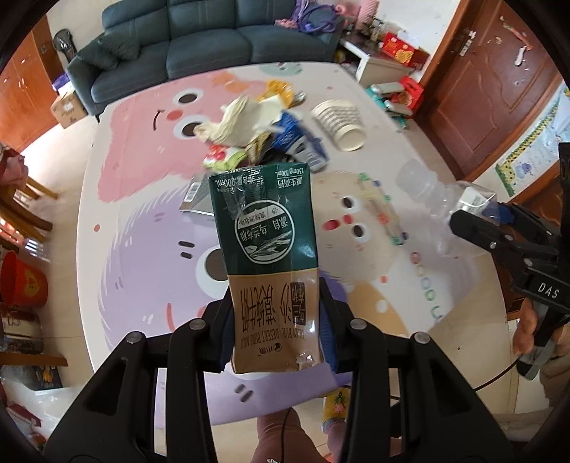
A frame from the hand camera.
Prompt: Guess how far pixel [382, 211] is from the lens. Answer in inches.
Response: ~11.9 inches

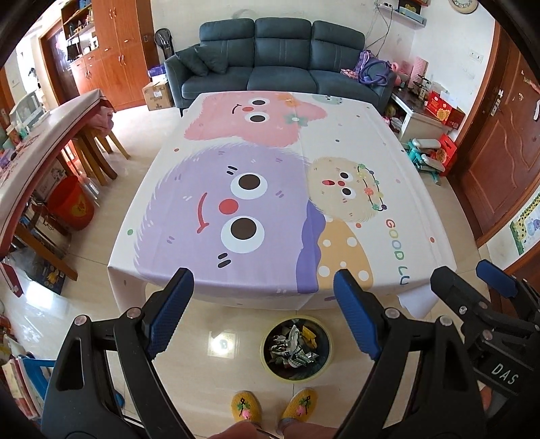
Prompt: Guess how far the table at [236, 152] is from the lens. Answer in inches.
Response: ~17.9 inches

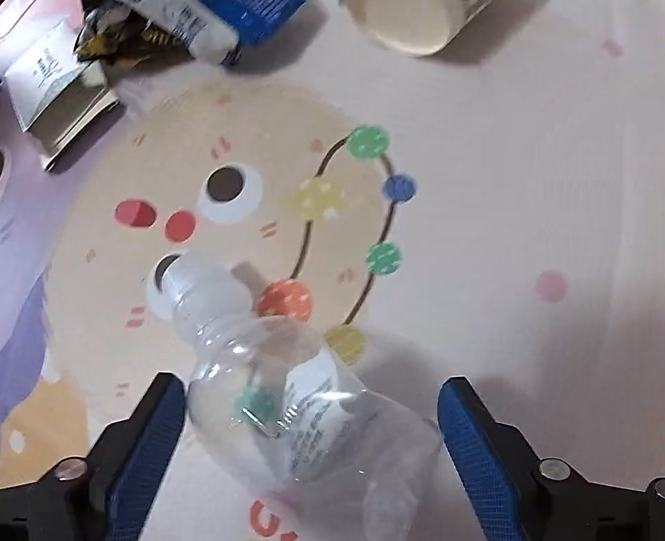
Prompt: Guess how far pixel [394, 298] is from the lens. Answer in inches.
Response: ~6.0 inches

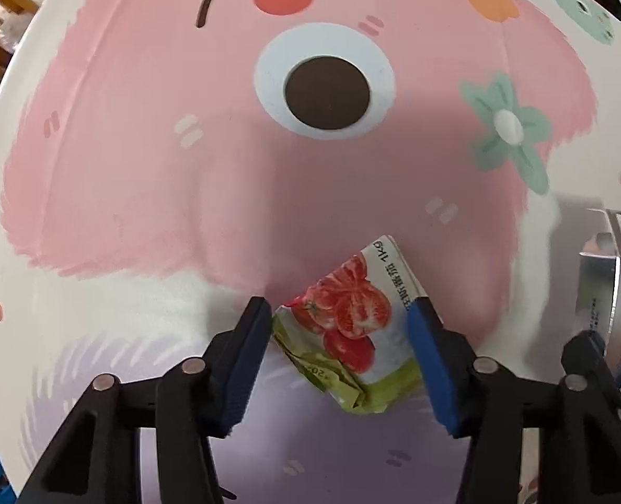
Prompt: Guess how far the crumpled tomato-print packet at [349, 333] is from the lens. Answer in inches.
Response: ~4.8 inches

